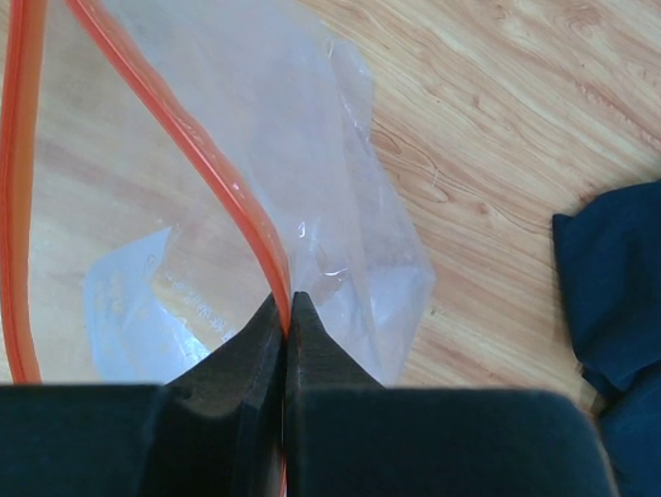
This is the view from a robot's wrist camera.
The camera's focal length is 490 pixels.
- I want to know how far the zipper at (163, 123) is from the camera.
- I'd say 314 mm.
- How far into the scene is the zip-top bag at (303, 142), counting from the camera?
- Maybe 345 mm.
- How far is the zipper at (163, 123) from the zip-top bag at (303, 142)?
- approx 95 mm
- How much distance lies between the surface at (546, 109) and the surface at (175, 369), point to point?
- Around 348 mm.
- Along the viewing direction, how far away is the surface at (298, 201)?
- 343 mm from the camera.
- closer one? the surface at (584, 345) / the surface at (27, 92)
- The surface at (27, 92), it seems.
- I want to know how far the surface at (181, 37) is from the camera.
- 322 mm.
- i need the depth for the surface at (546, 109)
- Roughly 402 mm.
